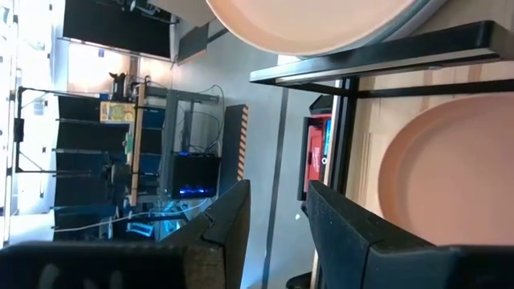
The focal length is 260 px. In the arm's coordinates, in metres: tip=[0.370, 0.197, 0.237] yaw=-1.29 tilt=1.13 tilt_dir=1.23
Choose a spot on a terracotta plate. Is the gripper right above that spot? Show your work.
Terracotta plate: pixel (446, 176)
Spot straight below the gripper: (512, 195)
Error right in the image ≈ -0.047 m
Error up in the image ≈ 0.020 m
Image right, in the arm's axes = (cos(yaw), sin(yaw)) = (cos(-1.29), sin(-1.29)) = (0.277, -0.961)
Image up, in the arm's axes = (-sin(yaw), cos(yaw)) = (0.961, 0.277)
Move = error right × image right + error up × image up = -0.047 × (0.277, -0.961) + 0.020 × (0.961, 0.277) = (0.006, 0.051) m
New position = tip + move = (0.370, 0.197) + (0.006, 0.051) = (0.376, 0.248) m
Length of the move = √(0.006² + 0.051²) = 0.051 m
Lined up (within 0.02 m)? 0.051 ≥ 0.02, so no
